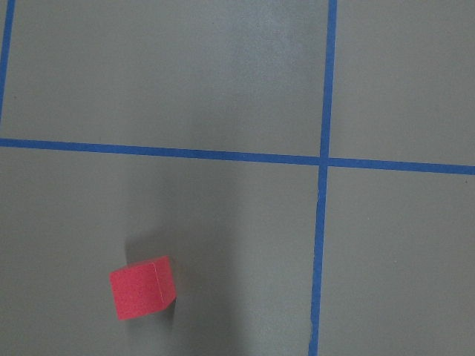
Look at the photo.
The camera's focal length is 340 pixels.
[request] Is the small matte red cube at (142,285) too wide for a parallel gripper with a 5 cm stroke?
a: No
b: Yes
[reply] b
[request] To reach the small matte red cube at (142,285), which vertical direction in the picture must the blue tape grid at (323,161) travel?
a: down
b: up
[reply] a
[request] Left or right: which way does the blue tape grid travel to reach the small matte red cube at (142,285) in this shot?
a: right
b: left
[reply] b
